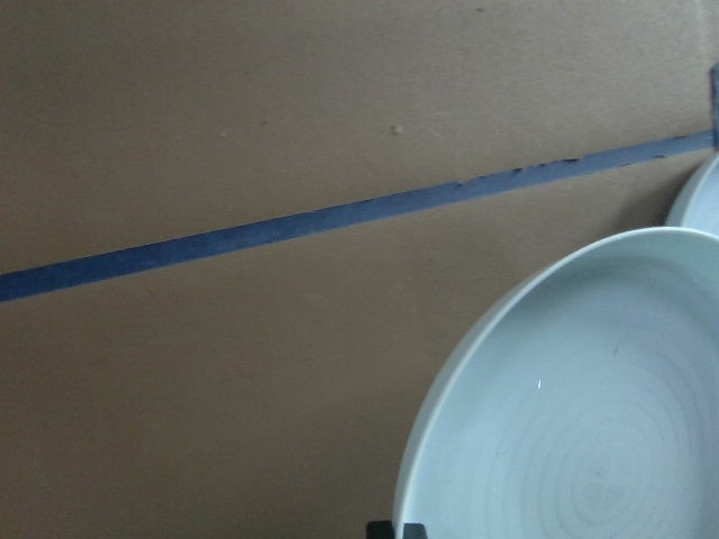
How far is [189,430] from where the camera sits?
0.209m

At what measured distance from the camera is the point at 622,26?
25.7 cm

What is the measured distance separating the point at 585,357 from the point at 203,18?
7.44 inches

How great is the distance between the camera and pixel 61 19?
18.9 centimetres

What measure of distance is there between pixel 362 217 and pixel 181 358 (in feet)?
0.305

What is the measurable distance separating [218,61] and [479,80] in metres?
0.113

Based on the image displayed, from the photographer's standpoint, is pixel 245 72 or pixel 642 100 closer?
pixel 245 72

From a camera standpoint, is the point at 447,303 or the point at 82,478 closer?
the point at 82,478

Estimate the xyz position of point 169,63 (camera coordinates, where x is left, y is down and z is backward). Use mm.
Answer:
(72, -82, -200)

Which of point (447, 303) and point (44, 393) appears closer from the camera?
point (44, 393)

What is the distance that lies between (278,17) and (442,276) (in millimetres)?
127

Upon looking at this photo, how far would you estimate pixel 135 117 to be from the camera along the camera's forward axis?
0.650 feet

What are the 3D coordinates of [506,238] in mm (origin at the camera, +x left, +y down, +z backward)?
(-68, -19, -244)

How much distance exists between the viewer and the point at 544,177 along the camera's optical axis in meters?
0.249

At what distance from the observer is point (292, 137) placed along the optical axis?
0.703 feet

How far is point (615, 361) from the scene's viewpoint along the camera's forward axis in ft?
0.615

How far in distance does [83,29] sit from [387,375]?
0.178 metres

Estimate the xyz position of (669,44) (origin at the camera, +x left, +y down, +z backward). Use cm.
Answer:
(-15.6, -11.9, -26.6)

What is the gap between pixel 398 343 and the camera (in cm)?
23.1

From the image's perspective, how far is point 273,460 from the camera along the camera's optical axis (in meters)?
0.217

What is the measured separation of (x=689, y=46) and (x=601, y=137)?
72mm
